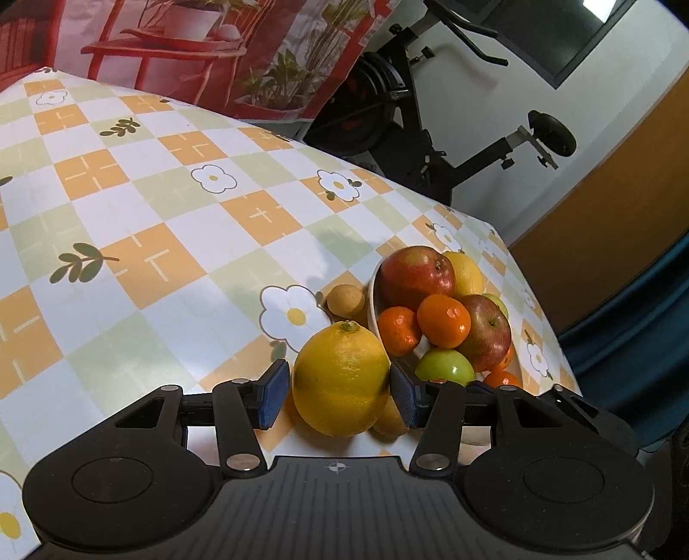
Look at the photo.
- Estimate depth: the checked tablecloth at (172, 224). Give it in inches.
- That's 8.2 inches.
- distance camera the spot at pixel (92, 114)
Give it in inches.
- Roughly 8.6 inches from the viewpoint.
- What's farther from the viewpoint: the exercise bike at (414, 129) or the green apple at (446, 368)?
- Looks like the exercise bike.
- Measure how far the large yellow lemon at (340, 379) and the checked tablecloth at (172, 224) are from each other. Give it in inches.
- Approximately 6.4 inches.
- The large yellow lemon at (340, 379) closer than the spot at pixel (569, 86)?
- Yes
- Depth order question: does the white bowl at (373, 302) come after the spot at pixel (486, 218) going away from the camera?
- No
